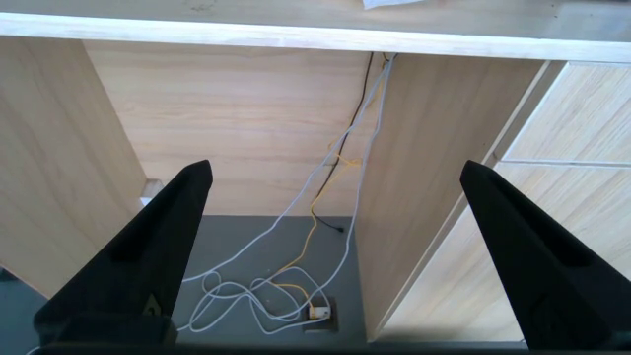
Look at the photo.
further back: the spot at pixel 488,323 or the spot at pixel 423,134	the spot at pixel 488,323
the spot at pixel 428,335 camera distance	88 centimetres
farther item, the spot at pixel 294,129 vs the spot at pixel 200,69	the spot at pixel 294,129
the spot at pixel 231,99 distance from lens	88 centimetres
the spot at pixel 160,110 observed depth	91 centimetres
